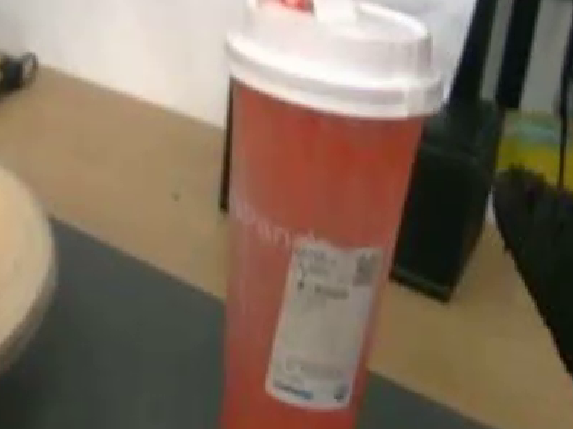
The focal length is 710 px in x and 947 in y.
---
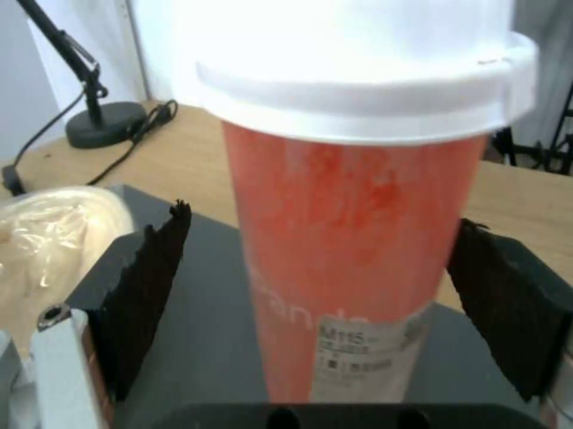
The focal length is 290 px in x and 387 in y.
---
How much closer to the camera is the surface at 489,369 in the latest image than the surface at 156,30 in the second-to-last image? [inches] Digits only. 24.1
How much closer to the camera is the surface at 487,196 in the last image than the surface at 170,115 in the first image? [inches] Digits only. 17.4
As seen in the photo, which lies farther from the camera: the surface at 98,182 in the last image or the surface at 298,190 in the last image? surface at 98,182 in the last image
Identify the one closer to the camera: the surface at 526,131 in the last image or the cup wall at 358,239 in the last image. cup wall at 358,239 in the last image
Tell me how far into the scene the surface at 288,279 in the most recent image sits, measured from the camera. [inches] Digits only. 3.1
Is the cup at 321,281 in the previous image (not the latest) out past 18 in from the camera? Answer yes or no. No
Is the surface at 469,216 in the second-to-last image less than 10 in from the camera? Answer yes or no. No
